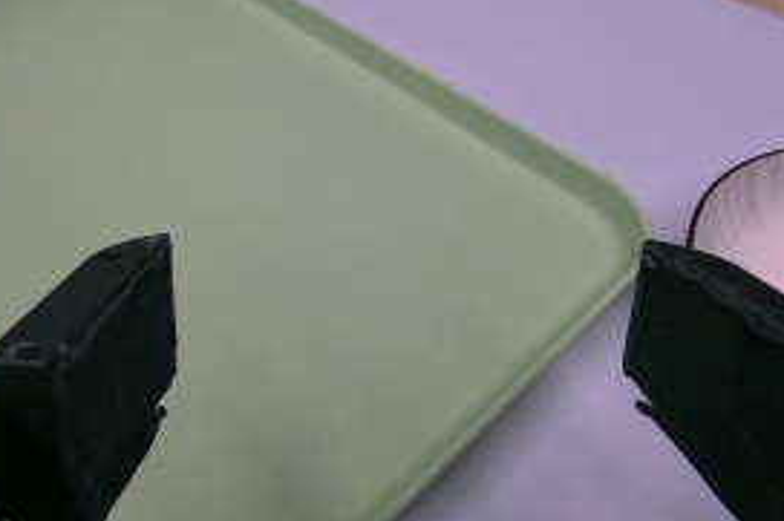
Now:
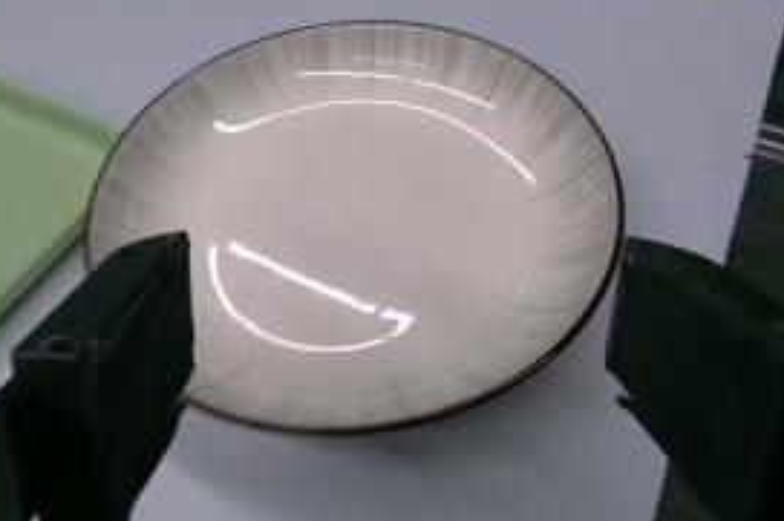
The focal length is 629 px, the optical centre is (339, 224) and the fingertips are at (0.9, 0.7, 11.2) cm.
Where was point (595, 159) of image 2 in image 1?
out of view
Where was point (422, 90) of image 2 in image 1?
out of view
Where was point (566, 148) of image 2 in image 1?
out of view
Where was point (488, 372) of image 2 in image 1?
out of view
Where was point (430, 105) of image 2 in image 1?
out of view
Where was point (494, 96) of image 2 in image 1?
out of view
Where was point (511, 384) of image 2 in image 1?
out of view
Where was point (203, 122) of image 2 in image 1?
[745, 221]
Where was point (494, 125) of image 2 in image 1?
out of view
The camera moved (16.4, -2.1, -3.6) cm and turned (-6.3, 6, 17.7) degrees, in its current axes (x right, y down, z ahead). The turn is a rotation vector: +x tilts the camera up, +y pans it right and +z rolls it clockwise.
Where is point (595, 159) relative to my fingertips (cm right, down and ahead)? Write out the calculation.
Match in image 1: out of view, so can't triangulate
Depth by eye ≈ 21.8 cm
Right of the camera = (x − centre x) × depth ÷ focal length = (595 − 339) × 21.8 ÷ 629 = 8.9 cm
Down from the camera = (y − centre y) × depth ÷ focal length = (159 − 224) × 21.8 ÷ 629 = -2.3 cm
From the fingertips = (right, down, depth) − fingertips = (8.9, -2.3, 21.8) − (0.9, 0.7, 11.2) = (8.0, -3.0, 10.6) cm
Would closing now pinch that exact spot? no
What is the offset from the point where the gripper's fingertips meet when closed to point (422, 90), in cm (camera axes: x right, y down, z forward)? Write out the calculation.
Match in image 1: out of view, so can't triangulate
Depth by eye ≈ 27.0 cm
Right of the camera = (x − centre x) × depth ÷ focal length = (422 − 339) × 27.0 ÷ 629 = 3.6 cm
Down from the camera = (y − centre y) × depth ÷ focal length = (90 − 224) × 27.0 ÷ 629 = -5.8 cm
From the fingertips = (right, down, depth) − fingertips = (3.6, -5.8, 27.0) − (0.9, 0.7, 11.2) = (2.7, -6.5, 15.8) cm
Would closing now pinch that exact spot? no
